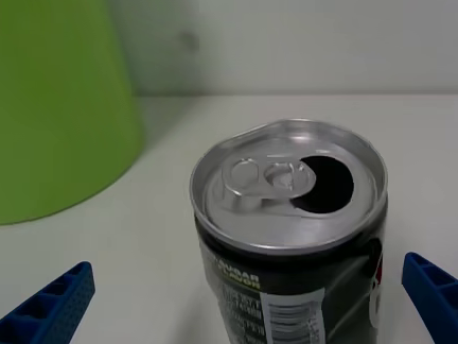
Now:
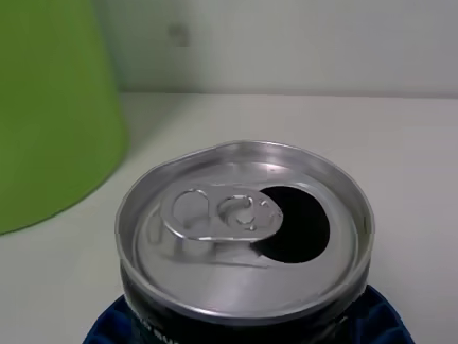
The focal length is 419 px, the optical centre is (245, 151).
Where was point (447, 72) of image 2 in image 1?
[437, 68]
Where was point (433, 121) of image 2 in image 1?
[423, 114]
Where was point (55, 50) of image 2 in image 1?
[79, 57]
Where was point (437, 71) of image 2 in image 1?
[427, 68]
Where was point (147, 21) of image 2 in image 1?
[159, 31]
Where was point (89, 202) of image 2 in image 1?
[109, 193]
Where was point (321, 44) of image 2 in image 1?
[318, 46]
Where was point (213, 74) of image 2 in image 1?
[220, 78]
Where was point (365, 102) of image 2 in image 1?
[361, 99]
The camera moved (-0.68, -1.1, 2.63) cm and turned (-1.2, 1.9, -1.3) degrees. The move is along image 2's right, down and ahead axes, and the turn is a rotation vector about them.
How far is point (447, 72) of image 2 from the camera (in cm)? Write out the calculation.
In image 1: (437, 68)
Lens distortion: small
Corrected for the turn = (437, 68) rotated by (1.2, -1.9, 1.3) degrees = (423, 64)
Shift in x = 423 - 447 = -24 px
Pixels from centre = 423 - 245 = 178 px
Depth = (focal length * move right - pixels from centre * move ahead) / shift = (419 * (-0.68) - 178 * 2.63) / (-24) = (-284.92 - 468.14) / (-24) = -753.06 / (-24) = 31.4 cm
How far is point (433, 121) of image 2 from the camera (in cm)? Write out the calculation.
In image 1: (423, 114)
Lens distortion: small
Corrected for the turn = (423, 114) rotated by (1.2, -1.9, 1.3) degrees = (408, 110)
Shift in x = 408 - 433 = -25 px
Pixels from centre = 408 - 245 = 163 px
Depth = (focal length * move right - pixels from centre * move ahead) / shift = (419 * (-0.68) - 163 * 2.63) / (-25) = (-284.92 - 428.69) / (-25) = -713.61 / (-25) = 28.5 cm
